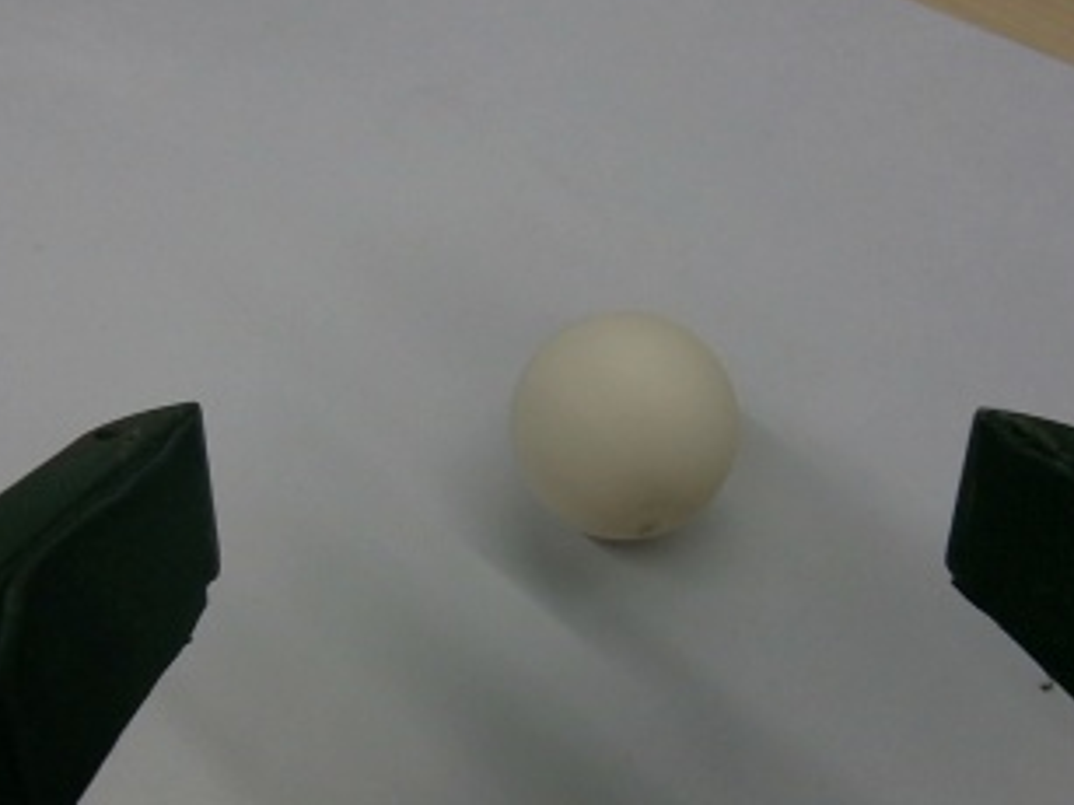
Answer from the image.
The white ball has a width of four centimetres.
